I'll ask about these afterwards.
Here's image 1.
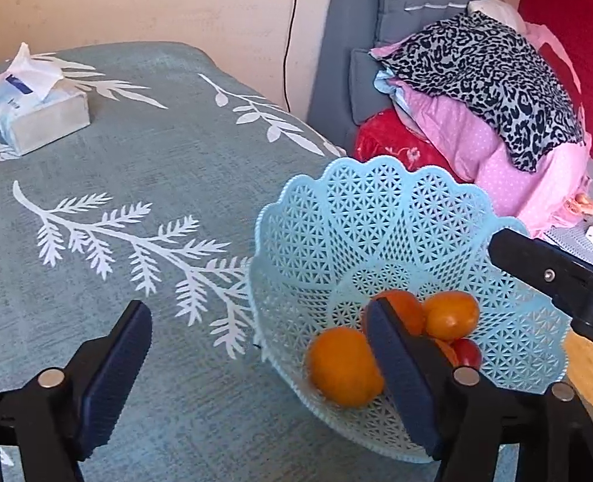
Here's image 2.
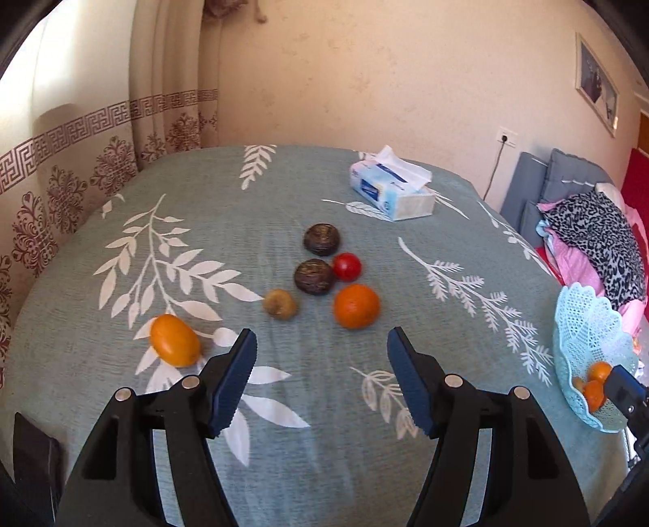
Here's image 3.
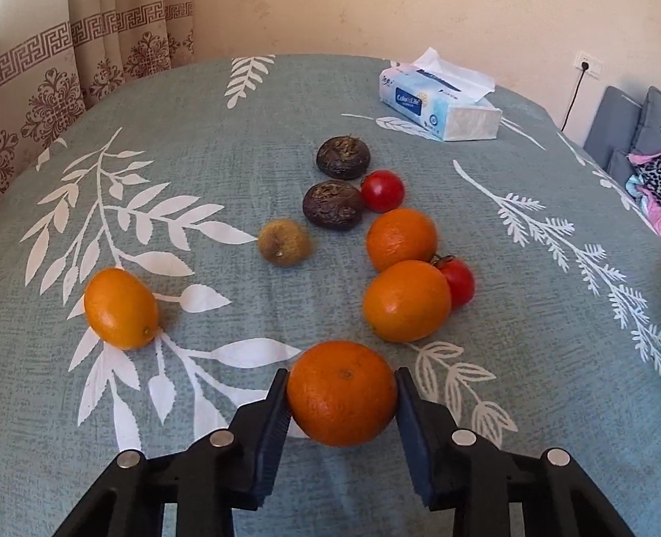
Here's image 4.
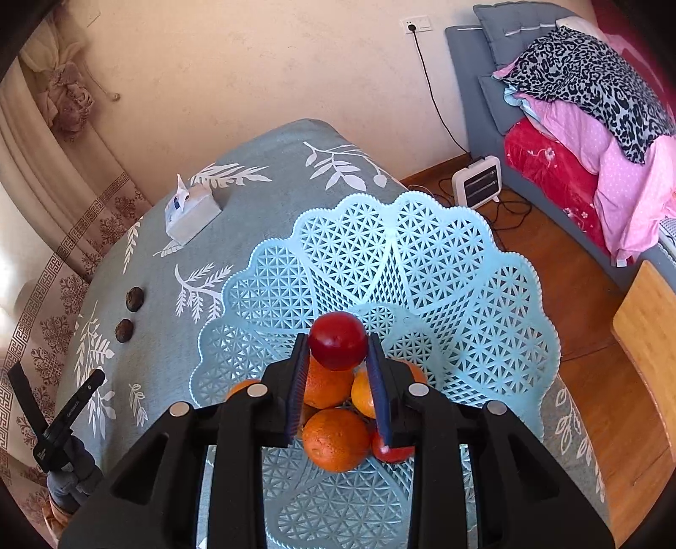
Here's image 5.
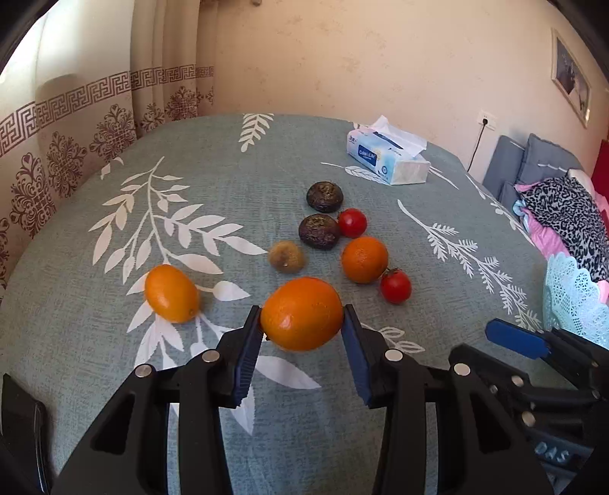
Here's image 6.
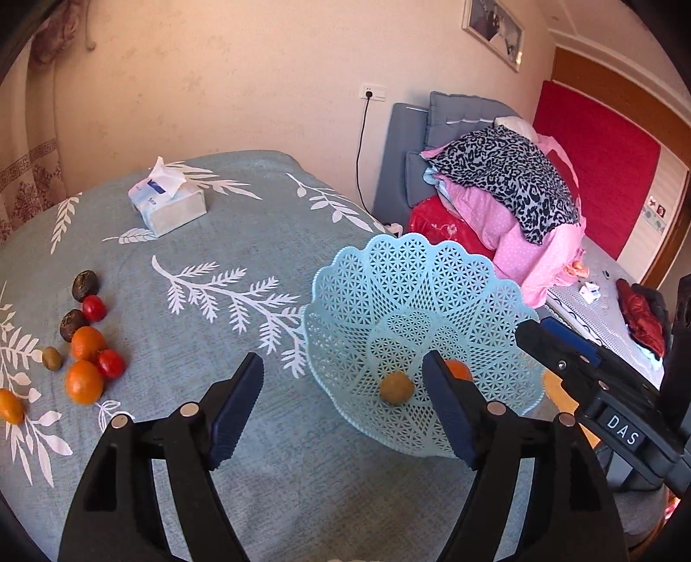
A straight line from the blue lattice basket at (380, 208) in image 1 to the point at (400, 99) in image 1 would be 1.230 metres long.
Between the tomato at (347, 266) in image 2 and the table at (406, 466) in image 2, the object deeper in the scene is the tomato.
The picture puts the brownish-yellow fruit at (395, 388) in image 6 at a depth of 0.192 metres.
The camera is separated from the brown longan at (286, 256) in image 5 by 0.181 metres.
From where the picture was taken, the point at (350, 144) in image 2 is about 1.045 metres away.
